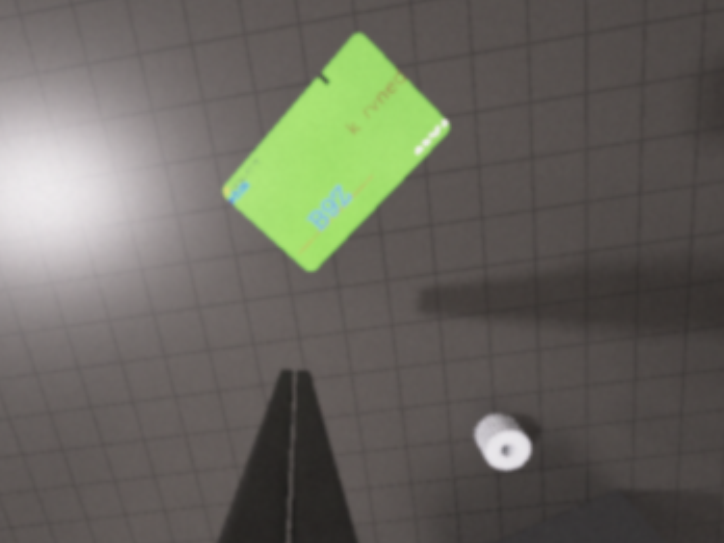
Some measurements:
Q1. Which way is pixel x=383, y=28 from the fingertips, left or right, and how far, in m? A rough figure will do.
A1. 0.03 metres to the right to line up with pixel x=383, y=28.

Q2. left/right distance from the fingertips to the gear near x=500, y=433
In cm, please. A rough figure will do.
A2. Best guess: 9 centimetres to the right.

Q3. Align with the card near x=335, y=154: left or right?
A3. Right, I think.

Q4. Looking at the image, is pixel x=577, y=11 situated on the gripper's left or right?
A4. Right, judging by the image.

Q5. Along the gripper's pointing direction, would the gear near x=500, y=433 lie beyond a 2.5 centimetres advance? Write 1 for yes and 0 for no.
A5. 1

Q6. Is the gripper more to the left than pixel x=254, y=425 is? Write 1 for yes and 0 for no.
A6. 0

